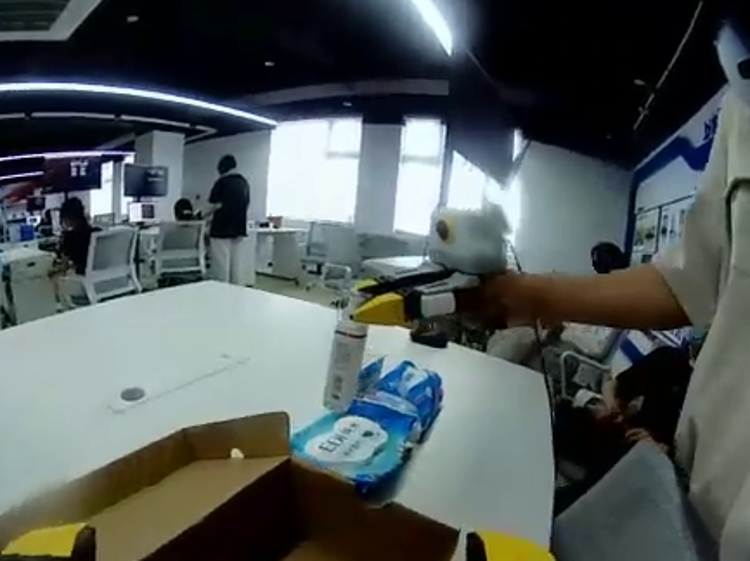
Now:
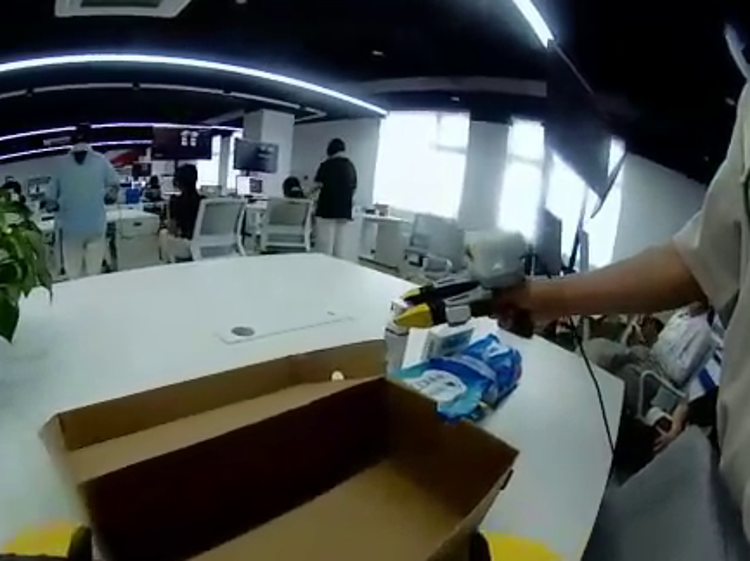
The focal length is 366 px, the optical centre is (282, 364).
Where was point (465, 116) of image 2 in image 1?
[356, 121]
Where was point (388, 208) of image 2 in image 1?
[282, 220]
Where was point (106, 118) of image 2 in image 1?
[0, 151]
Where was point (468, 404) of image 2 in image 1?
[391, 456]
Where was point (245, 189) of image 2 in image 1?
[137, 215]
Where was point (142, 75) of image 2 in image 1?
[35, 103]
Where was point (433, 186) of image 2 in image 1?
[327, 193]
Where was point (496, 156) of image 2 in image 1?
[390, 158]
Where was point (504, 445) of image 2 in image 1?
[442, 526]
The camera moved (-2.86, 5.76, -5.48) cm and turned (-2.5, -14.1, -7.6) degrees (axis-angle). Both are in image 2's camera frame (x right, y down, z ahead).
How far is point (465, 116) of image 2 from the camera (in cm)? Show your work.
In image 1: (356, 121)
Lens distortion: too large to triangulate
Depth: about 352.1 cm
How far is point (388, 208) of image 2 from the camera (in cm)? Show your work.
In image 1: (282, 220)
Lens distortion: too large to triangulate
Depth: about 467.6 cm
